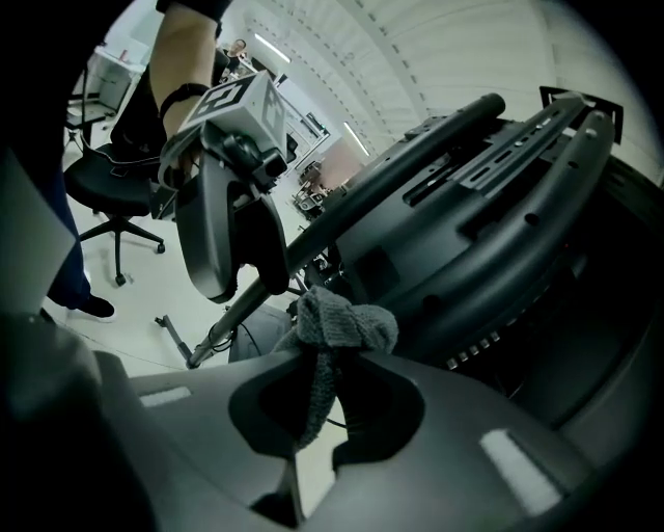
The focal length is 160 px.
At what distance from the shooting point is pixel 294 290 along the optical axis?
5.144ft

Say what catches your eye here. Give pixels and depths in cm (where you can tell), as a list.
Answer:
- cloth [349,321]: 9.4 cm
- black office chair [104,196]

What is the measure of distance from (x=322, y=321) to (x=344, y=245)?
0.27 metres

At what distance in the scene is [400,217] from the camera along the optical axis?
27.8cm

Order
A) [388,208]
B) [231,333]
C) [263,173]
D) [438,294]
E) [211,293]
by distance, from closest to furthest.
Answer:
[211,293] < [263,173] < [438,294] < [388,208] < [231,333]

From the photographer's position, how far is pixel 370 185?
0.22 m

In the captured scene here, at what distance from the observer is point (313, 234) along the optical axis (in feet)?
0.85

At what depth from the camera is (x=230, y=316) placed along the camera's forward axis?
1.147 ft

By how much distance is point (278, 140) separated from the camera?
12.8 centimetres

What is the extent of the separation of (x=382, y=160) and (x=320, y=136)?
491.1cm

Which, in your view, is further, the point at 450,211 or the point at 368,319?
the point at 450,211

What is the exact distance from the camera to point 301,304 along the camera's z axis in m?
0.10

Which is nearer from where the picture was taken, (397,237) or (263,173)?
(263,173)

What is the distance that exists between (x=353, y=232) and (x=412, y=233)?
14.1 centimetres

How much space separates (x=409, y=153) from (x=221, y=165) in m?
0.25

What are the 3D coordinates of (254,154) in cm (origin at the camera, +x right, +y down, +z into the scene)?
(-6.9, -10.0, 11.3)

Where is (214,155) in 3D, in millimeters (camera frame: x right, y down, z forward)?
(-82, -76, 79)

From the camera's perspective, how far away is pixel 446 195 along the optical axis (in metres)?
0.23
